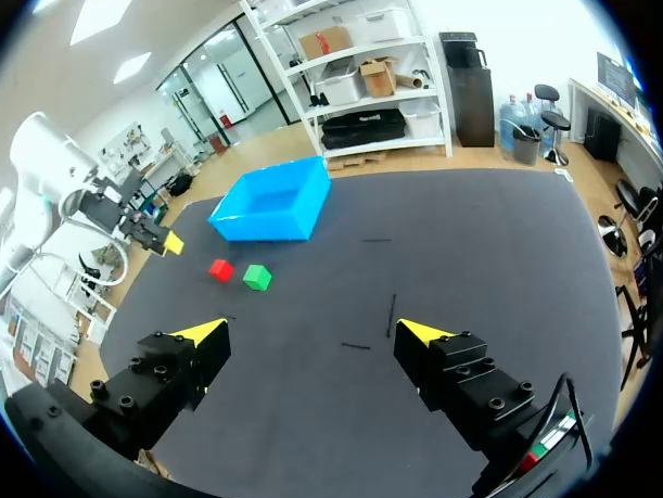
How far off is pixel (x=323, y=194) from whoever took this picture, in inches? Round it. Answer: Close to 17 in.
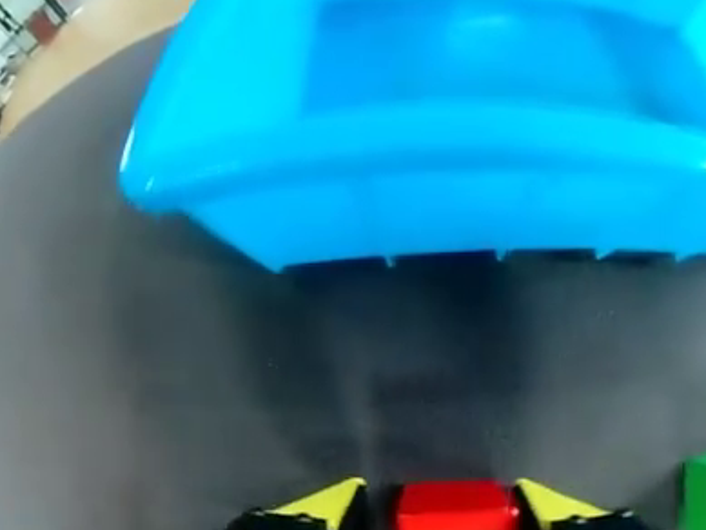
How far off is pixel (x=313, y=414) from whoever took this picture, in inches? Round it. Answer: Close to 4 in.
